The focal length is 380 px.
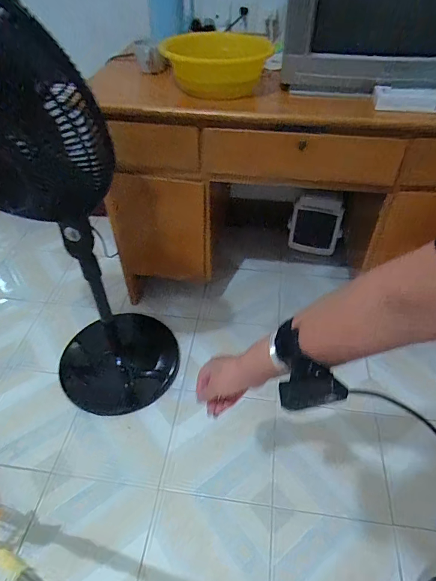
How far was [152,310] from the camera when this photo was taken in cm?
143.3

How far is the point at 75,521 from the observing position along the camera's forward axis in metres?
0.957

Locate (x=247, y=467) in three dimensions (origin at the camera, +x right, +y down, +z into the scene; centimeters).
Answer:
(8.2, 48.7, 104.8)

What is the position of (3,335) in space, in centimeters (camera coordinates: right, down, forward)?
(-78.4, 16.4, 139.2)

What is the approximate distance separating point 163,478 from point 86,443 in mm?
252

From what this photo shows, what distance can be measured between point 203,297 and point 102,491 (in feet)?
2.331

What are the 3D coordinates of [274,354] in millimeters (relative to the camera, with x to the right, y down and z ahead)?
(68, 76, 454)

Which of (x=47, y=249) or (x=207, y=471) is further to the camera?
(x=47, y=249)

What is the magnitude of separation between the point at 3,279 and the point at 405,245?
59.82 inches

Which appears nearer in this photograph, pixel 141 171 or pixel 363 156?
pixel 363 156

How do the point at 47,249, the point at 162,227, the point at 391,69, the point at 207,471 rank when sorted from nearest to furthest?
the point at 391,69, the point at 207,471, the point at 162,227, the point at 47,249

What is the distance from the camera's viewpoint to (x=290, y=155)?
96.1 cm

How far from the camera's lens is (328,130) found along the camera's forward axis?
886 millimetres

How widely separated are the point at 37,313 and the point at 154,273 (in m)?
0.480

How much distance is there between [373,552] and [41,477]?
87.1 cm

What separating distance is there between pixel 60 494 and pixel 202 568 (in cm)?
41.1

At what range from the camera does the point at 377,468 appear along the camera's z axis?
105.1 cm

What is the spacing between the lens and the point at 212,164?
101.7 cm

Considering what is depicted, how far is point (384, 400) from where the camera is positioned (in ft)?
3.829

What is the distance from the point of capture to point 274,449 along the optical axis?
108.3 cm

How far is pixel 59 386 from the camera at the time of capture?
4.002 ft

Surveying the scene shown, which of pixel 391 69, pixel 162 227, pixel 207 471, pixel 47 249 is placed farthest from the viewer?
pixel 47 249
